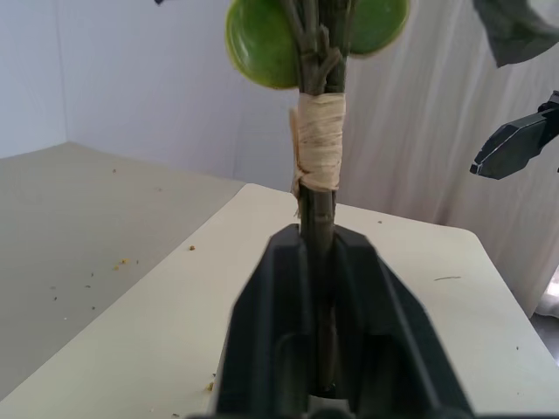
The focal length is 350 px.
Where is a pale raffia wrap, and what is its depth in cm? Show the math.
Pixel: (318, 145)
Endpoints: (317, 96), (317, 190)
Size in pixels = 190 − 96 = 94 px
Actual size ≈ 2.3 cm
Depth = focal length × actual size ÷ size in pixels = 350 × 2.3 ÷ 94 = 8.6 cm
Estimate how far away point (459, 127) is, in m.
1.016
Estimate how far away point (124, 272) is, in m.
0.356
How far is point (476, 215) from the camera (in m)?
1.068
